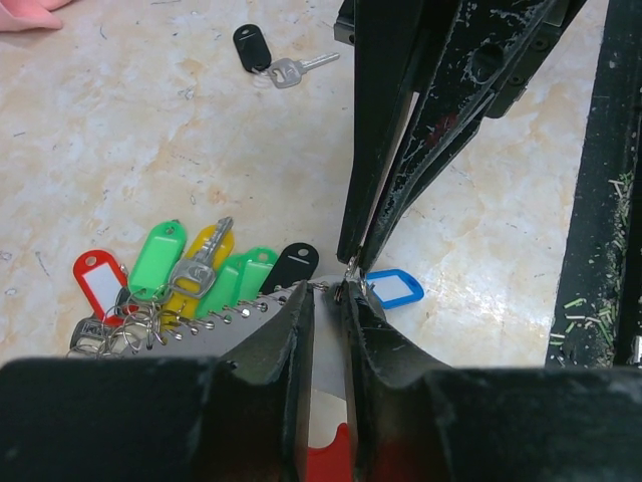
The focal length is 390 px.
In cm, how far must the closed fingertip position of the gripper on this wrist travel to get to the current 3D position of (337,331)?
1.7

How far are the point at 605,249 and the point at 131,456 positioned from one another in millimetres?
284

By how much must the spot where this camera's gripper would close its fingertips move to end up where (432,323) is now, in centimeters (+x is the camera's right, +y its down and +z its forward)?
(5.7, 2.5, 6.2)

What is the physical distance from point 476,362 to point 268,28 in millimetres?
276

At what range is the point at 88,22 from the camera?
0.31m

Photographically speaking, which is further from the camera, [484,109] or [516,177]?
[516,177]

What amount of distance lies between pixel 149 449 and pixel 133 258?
224mm

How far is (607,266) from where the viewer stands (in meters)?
0.24

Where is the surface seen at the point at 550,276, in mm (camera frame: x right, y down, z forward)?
(127, 20, 220)

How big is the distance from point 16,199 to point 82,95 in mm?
87

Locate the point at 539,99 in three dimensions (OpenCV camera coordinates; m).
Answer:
(0.147, -0.097, 0.267)

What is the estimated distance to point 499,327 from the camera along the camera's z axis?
21.0cm

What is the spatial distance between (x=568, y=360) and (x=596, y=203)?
0.11 metres

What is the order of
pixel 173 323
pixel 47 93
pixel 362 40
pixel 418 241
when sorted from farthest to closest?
pixel 47 93
pixel 418 241
pixel 173 323
pixel 362 40

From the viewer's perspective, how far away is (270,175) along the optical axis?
0.25m

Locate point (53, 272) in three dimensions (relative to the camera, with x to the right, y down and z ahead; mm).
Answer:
(-161, 18, 228)

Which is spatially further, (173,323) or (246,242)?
(246,242)

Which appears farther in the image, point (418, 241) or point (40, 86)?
point (40, 86)

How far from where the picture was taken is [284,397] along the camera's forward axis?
0.06m

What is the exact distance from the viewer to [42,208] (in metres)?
0.24

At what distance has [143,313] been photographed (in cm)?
21.1

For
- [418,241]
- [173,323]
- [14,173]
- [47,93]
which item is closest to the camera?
[173,323]

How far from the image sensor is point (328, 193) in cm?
24.3

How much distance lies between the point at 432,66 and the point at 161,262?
7.04 inches

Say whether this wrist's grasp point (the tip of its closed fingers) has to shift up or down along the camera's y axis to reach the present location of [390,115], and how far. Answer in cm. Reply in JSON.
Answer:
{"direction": "up", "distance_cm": 5.6}

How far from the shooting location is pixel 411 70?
110mm

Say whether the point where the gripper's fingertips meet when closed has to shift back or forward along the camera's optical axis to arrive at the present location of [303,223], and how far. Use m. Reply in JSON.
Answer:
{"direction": "forward", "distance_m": 0.087}
